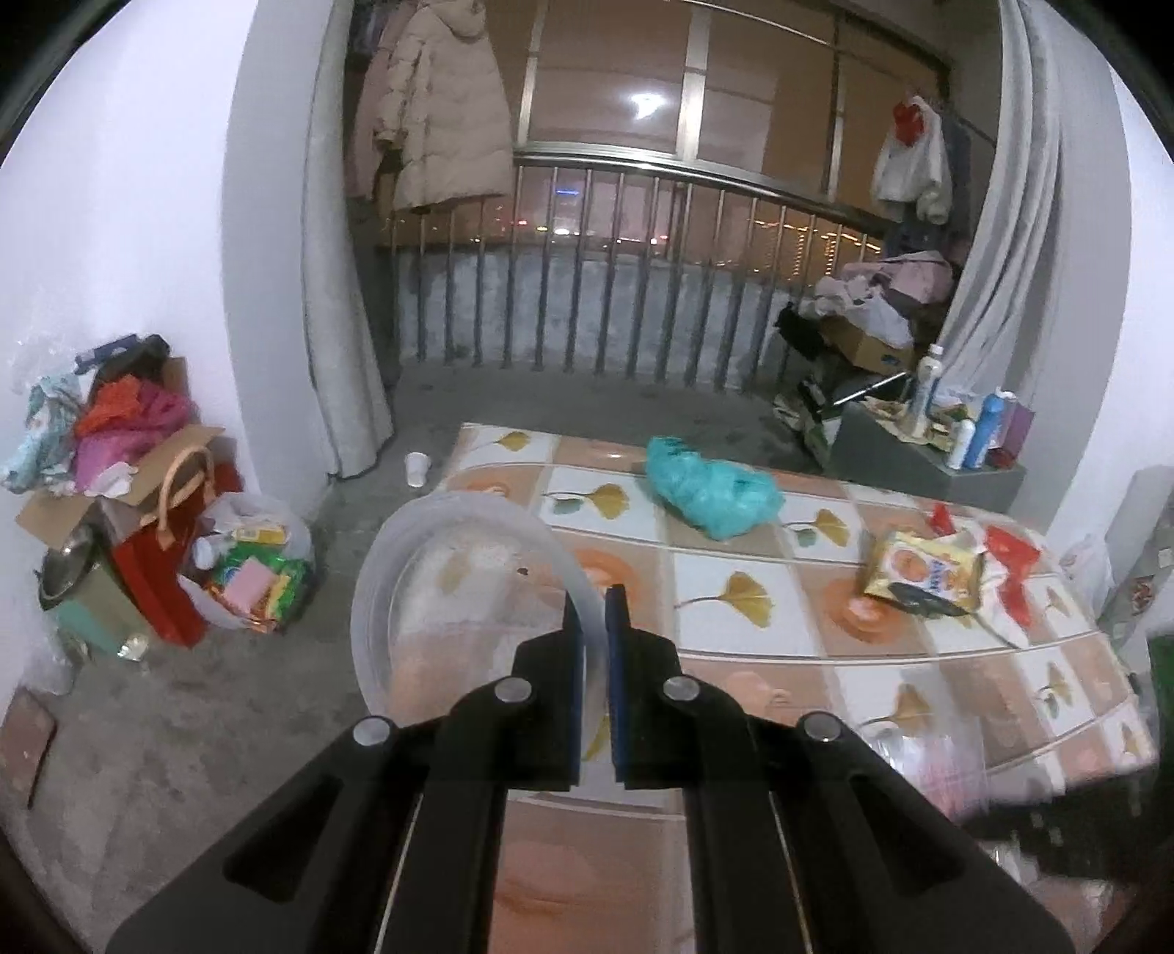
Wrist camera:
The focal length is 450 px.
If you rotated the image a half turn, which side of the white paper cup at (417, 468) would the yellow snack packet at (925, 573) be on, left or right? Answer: left
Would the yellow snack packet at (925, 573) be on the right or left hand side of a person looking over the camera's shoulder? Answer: right
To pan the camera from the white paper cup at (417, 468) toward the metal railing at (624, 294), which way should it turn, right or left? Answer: right
